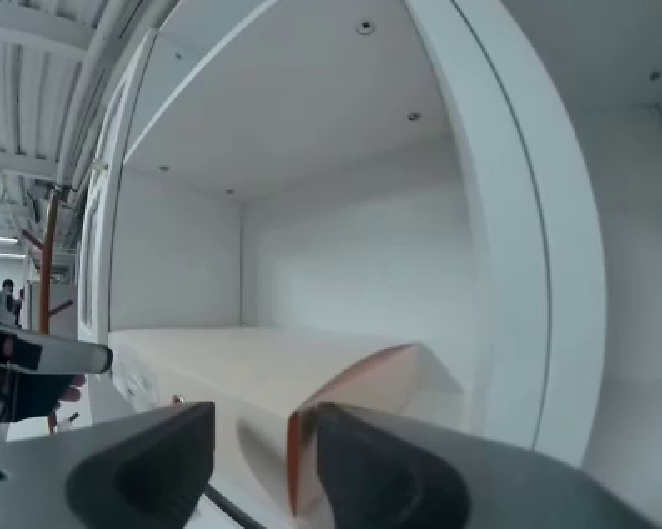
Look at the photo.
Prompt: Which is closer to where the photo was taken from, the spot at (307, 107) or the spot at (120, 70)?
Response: the spot at (307, 107)

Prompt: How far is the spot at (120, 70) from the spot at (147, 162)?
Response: 123.6 cm

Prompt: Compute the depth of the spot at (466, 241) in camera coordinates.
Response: 27.9 cm

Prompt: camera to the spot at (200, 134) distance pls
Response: 25.5 cm

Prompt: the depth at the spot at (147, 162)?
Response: 28.2 cm

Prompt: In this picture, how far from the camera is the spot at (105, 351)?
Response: 13.8 cm

